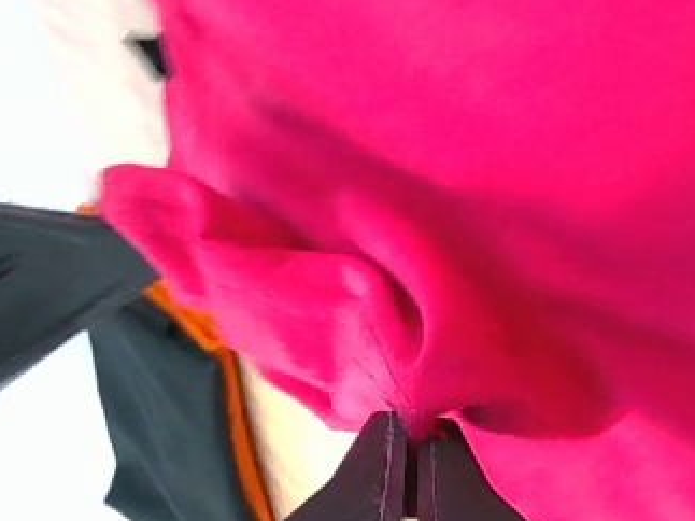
Prompt: Which is further into the scene, pixel column 504, row 379 or pixel column 685, row 184?
Response: pixel column 504, row 379

Prompt: How far does pixel column 685, row 184 sit from pixel column 412, row 435 (mm)?
Response: 56 mm

Prompt: Depth estimate for pixel column 412, row 435, please. Report lengths in mm.
Response: 123 mm

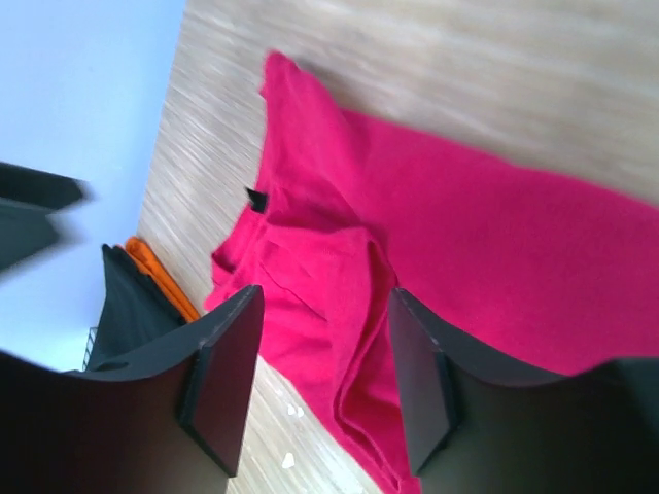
Prompt: Which is further into the scene, pixel column 636, row 133 or pixel column 32, row 184?
Response: pixel column 32, row 184

Prompt: How far does pixel column 636, row 133 sit from pixel column 83, row 180 (mm)?
Response: 558 mm

Prompt: Depth estimate for pixel column 43, row 47, please. Report lengths in mm.
Response: 409 mm

